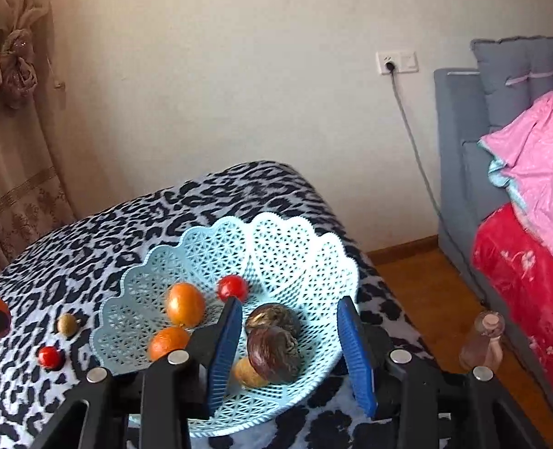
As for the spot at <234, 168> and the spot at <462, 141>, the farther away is the spot at <462, 141>.
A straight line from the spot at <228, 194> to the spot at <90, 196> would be 990 millimeters long.
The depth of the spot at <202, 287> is 275 millimeters.
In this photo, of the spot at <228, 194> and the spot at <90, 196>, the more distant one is the spot at <90, 196>.
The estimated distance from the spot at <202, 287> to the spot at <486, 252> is 996 millimeters.
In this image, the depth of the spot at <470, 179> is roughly 886 millimeters.
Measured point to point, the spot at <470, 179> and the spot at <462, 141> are 155 millimeters apart.
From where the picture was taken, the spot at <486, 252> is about 811 millimeters away.
